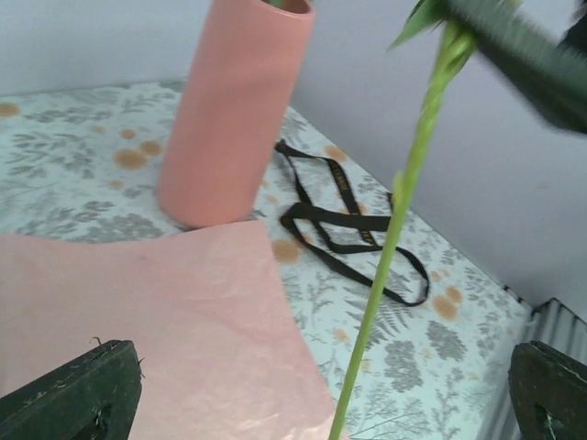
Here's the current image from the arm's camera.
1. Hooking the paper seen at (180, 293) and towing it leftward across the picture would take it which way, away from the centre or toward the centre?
Away from the centre
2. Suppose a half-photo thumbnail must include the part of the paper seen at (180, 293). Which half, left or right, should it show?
Left
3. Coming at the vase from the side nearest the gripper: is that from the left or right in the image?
Right
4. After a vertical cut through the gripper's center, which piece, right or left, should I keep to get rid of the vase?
Right
